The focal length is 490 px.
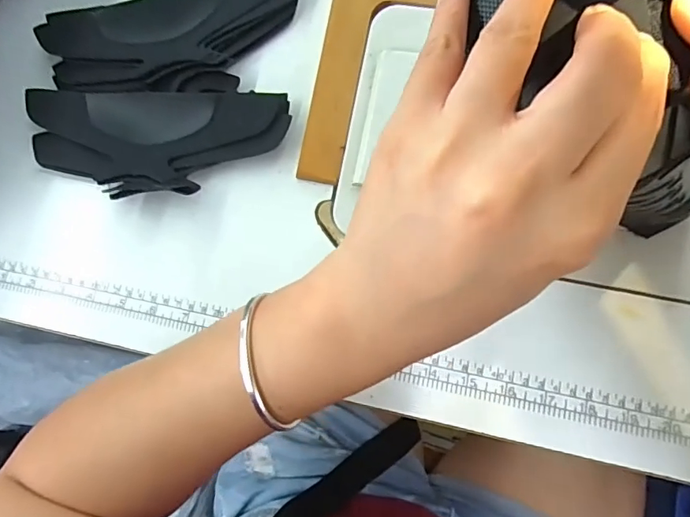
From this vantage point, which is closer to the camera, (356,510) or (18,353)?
(356,510)

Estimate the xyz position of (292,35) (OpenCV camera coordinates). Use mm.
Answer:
(-43, -181, 400)

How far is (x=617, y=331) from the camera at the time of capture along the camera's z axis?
345 mm

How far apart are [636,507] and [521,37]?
19.89 inches

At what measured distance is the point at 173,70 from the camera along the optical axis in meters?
0.374

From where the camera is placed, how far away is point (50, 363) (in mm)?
532

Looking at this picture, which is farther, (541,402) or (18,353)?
(18,353)

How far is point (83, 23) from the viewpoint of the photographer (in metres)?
0.386

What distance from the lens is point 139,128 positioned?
0.362m

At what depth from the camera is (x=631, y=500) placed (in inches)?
19.27

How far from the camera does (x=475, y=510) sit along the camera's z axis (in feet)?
1.577

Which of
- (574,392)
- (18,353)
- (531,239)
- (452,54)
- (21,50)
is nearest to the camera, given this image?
(531,239)

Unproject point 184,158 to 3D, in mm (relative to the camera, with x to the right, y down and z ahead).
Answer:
(-122, -75, 366)

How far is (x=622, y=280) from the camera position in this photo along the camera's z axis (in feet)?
1.123

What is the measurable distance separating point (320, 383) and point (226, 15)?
312mm

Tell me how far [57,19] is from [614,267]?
0.465m

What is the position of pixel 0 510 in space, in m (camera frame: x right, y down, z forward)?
(-0.173, 0.127, 0.236)

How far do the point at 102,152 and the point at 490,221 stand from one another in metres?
0.329

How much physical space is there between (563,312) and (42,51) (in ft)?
1.460

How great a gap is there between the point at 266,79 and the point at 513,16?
265 millimetres

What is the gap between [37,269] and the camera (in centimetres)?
36.9

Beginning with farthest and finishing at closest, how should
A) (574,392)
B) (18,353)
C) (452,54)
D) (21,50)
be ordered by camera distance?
(18,353) → (21,50) → (574,392) → (452,54)

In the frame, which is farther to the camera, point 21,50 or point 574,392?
point 21,50
